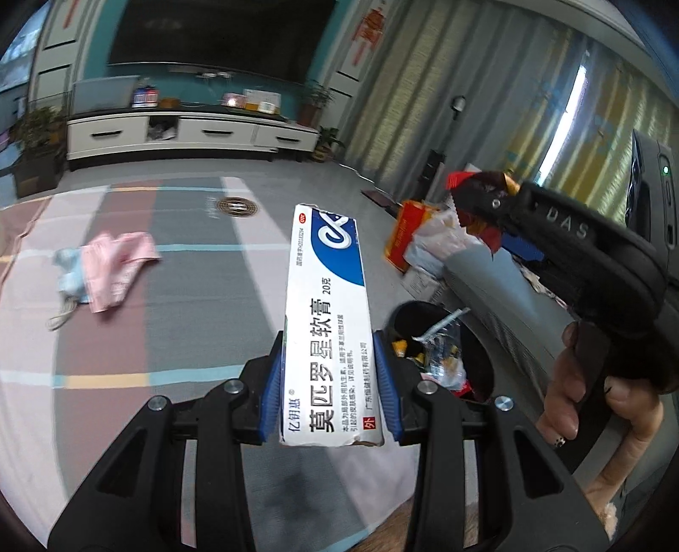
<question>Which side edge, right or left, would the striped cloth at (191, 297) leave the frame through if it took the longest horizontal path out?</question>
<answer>right</answer>
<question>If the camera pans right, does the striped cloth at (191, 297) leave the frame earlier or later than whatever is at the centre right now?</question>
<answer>earlier</answer>
